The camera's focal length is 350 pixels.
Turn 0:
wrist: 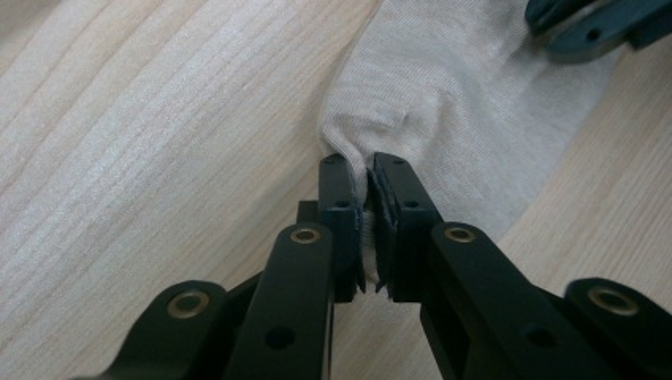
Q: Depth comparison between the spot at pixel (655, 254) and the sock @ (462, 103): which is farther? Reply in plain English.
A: the spot at pixel (655, 254)
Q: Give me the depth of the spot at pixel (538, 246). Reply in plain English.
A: 12.2 cm.
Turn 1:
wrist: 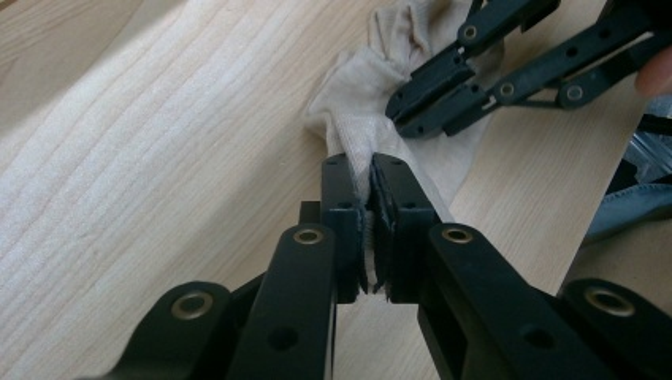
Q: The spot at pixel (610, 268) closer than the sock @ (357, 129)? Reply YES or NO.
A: NO
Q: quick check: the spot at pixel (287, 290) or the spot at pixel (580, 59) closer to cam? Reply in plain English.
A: The spot at pixel (287, 290) is closest.
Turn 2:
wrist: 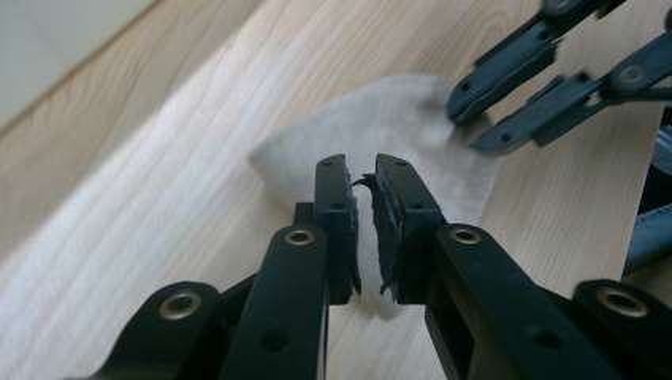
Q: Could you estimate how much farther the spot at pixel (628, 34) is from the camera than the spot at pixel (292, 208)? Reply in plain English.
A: About 8.0 cm.
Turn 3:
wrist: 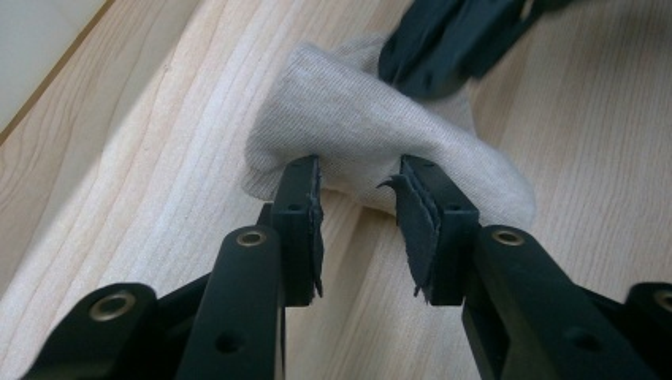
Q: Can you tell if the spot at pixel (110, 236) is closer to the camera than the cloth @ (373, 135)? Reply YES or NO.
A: NO
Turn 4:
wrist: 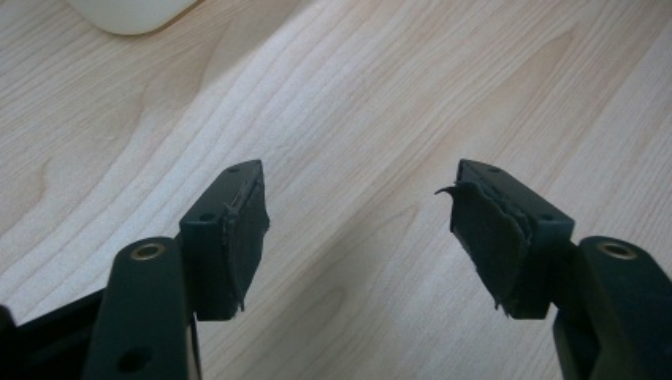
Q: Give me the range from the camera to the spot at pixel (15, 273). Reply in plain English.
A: It's roughly 13.6 cm from the lens.
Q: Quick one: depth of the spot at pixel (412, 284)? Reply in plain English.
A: 14.4 cm, roughly.
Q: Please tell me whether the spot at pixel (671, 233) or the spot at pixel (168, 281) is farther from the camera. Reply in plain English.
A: My answer is the spot at pixel (671, 233).
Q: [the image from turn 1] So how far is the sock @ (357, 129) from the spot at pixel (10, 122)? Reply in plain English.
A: Straight line: 13.6 cm.
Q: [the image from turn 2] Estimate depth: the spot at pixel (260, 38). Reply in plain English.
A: The camera is 18.6 cm from the spot at pixel (260, 38).
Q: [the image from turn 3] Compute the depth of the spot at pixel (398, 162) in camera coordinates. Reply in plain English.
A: That's 9.9 cm.
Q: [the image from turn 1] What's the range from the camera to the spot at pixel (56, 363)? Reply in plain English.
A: Estimated at 12.3 cm.
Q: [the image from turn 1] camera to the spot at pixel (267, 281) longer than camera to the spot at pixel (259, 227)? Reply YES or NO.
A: NO
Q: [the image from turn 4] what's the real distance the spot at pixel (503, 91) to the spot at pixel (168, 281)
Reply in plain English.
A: roughly 17.7 cm
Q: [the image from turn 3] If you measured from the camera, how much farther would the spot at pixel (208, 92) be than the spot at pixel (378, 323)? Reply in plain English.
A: The spot at pixel (208, 92) sits 2.8 cm further back.
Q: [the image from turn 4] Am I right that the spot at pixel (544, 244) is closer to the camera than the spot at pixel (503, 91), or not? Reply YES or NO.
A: YES
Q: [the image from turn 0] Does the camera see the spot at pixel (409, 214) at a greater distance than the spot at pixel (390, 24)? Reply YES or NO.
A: NO
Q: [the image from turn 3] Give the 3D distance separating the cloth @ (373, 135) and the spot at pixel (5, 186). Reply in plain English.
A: Around 15.6 cm, point to point.
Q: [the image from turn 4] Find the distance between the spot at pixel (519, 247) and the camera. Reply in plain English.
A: About 7.7 cm from the camera.
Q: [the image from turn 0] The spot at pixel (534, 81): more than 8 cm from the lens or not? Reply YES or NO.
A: YES
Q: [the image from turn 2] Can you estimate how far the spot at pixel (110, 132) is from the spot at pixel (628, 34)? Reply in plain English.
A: Close to 32.2 cm.
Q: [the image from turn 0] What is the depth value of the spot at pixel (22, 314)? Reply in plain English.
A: About 9.4 cm.
